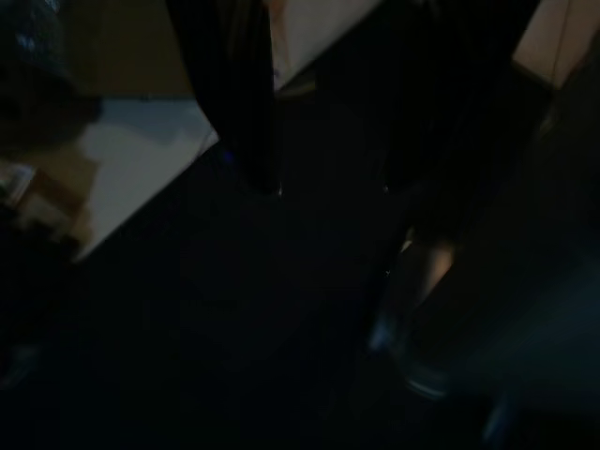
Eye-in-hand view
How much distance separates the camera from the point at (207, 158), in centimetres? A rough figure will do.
The depth is 69 centimetres.

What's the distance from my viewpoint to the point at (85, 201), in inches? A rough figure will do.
The camera is 28 inches from the point at (85, 201).

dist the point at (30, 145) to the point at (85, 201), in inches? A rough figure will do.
It comes to 8 inches.

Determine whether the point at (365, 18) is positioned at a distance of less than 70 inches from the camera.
Yes.

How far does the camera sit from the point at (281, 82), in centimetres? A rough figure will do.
That's 72 centimetres.

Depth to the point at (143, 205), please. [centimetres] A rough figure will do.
Somewhere near 68 centimetres.

